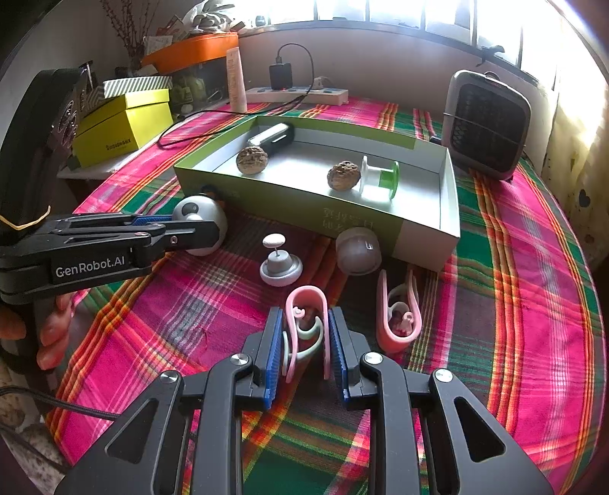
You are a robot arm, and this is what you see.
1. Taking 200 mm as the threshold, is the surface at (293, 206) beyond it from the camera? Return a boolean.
False
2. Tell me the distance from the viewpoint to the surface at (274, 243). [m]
0.128 m
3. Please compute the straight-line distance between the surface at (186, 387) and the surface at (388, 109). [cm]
53.2 cm
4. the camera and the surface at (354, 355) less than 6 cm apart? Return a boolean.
False
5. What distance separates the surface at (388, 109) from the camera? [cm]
39.8 cm
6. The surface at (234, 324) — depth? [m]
0.129 m
